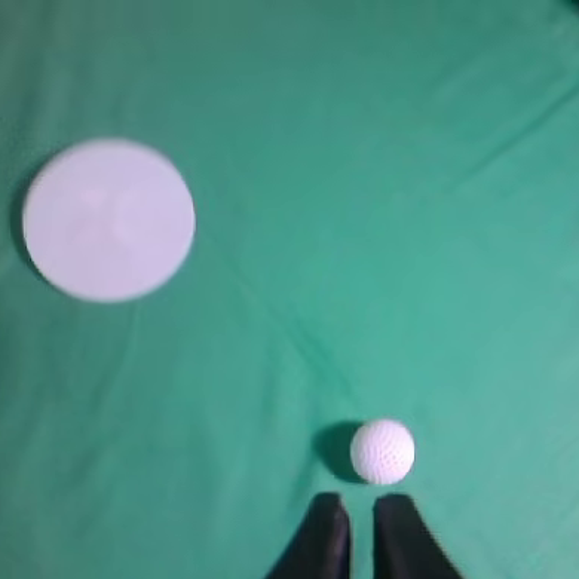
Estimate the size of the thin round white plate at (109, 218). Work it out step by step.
True size ≈ 12.2 cm
Edges: (23, 221), (195, 221)
Size in the image = 195 - 23 = 172 px
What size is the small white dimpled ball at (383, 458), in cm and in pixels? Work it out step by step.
True size ≈ 3.8 cm
Edges: (383, 420), (383, 484)
Size in the image = 484 - 420 = 64 px
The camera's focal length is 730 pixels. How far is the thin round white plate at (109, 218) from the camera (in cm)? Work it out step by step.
Depth = focal length × true size / size in the image = 730 × 12.2 / 172 = 51.8 cm
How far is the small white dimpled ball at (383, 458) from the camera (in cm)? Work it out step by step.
Depth = focal length × true size / size in the image = 730 × 3.8 / 64 = 43.3 cm
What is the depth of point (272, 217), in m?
0.542
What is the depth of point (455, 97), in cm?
58.1
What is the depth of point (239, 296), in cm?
51.8
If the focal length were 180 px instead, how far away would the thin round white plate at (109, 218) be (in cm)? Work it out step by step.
Depth = focal length × true size / size in the image = 180 × 12.2 / 172 = 12.8 cm
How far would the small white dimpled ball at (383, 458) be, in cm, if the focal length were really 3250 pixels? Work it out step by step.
Depth = focal length × true size / size in the image = 3250 × 3.8 / 64 = 193.0 cm
